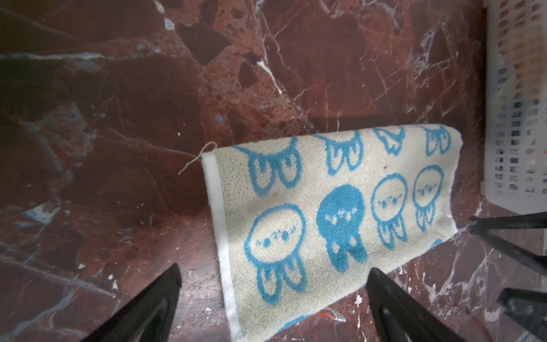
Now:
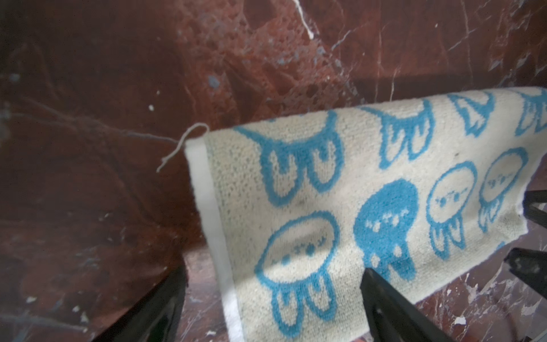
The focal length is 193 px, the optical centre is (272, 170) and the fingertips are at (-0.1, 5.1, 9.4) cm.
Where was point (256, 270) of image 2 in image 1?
[245, 247]
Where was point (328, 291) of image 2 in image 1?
[300, 270]
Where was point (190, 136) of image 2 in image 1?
[205, 150]
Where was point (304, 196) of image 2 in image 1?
[277, 189]
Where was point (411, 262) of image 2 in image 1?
[364, 249]
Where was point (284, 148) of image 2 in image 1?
[263, 157]
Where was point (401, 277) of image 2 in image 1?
[356, 260]
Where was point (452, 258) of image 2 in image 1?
[397, 248]
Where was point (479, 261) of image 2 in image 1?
[420, 252]
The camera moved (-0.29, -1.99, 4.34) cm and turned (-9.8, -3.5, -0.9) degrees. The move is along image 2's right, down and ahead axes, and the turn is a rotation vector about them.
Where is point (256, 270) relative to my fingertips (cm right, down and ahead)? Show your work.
Match in image 1: (245, 247)
Lens distortion: small
With the camera's turn undone = (245, 247) rotated by (9.8, 3.5, 0.9) degrees = (257, 210)
Disparity in y = 210 - 270 = -60 px
Pixels from centre = 210 - 170 = 40 px
Depth = (focal length · move down - pixels from centre · move ahead) / disparity = (193 · (-1.99) - 40 · 4.34) / (-60) = (-384.07 - 173.6) / (-60) = -557.67 / (-60) = 9.3 cm
Right of the camera ≈ -0.8 cm
Down from the camera ≈ 4.5 cm
From the fingertips = (right, down, depth) - fingertips = (-0.8, 4.5, 9.3) - (-0.1, 5.1, 9.4) = (-0.7, -0.6, -0.1) cm
Would the fingertips close on that exact spot? yes
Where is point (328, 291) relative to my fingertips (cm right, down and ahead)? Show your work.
Match in image 1: (300, 270)
Lens distortion: small
With the camera's turn undone = (300, 270) rotated by (9.8, 3.5, 0.9) degrees = (309, 232)
Disparity in y = 232 - 291 = -59 px
Pixels from centre = 232 - 170 = 62 px
Depth = (focal length · move down - pixels from centre · move ahead) / disparity = (193 · (-1.99) - 62 · 4.34) / (-59) = (-384.07 - 269.08) / (-59) = -653.15 / (-59) = 11.1 cm
Right of the camera ≈ 3.2 cm
Down from the camera ≈ 6.6 cm
From the fingertips = (right, down, depth) - fingertips = (3.2, 6.6, 11.1) - (-0.1, 5.1, 9.4) = (3.3, 1.5, 1.7) cm
Would the fingertips close on that exact spot? no
